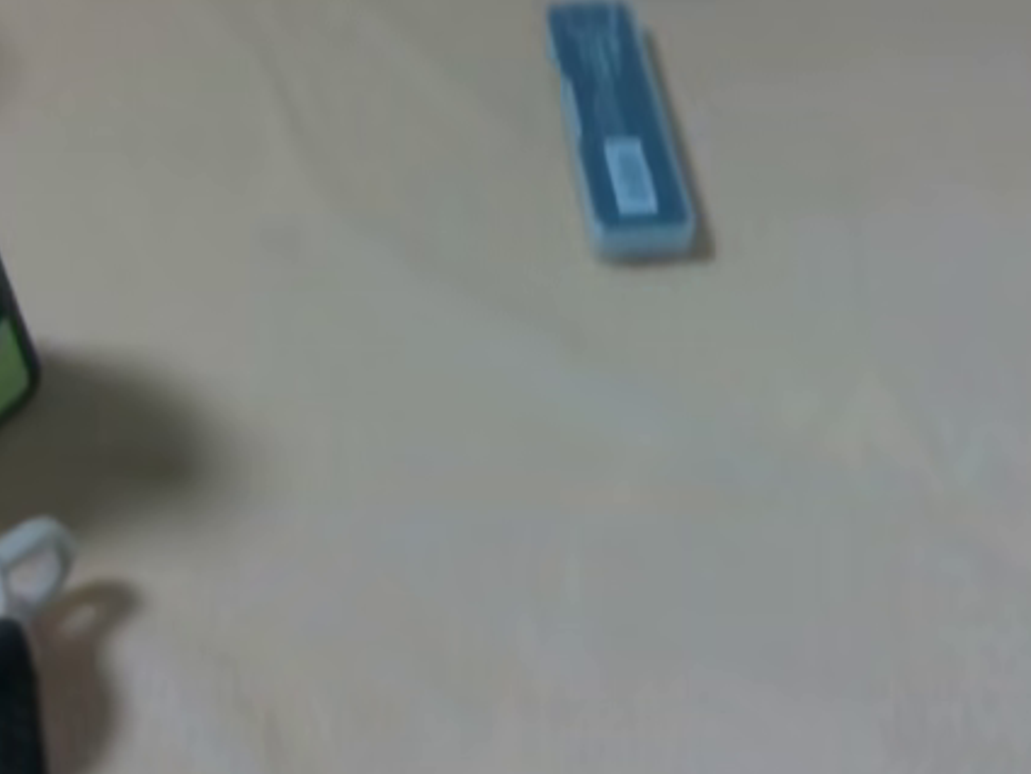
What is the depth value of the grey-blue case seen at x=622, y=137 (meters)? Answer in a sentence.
The camera sees the grey-blue case seen at x=622, y=137 at a depth of 0.514 m.
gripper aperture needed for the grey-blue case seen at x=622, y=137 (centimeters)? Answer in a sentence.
The grey-blue case seen at x=622, y=137 is roughly 3.5 cm across.
